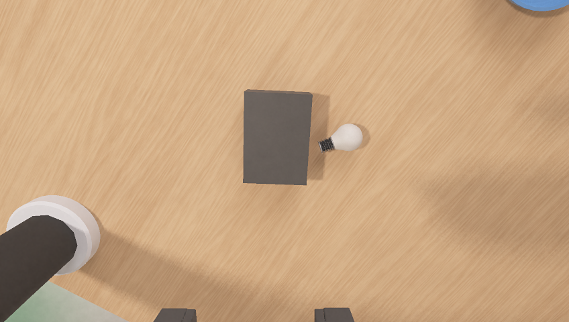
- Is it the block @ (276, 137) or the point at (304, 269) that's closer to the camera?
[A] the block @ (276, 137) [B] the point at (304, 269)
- [A] the block @ (276, 137)
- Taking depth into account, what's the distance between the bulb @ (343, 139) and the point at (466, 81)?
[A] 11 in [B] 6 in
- [B] 6 in
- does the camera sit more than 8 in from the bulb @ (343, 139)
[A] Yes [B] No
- [A] Yes
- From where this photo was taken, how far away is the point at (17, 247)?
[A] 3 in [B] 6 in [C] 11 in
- [C] 11 in
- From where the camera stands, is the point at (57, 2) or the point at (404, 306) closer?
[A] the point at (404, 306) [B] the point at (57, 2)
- [B] the point at (57, 2)
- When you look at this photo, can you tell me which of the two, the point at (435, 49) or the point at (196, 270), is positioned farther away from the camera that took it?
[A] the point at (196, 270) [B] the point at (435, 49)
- [A] the point at (196, 270)
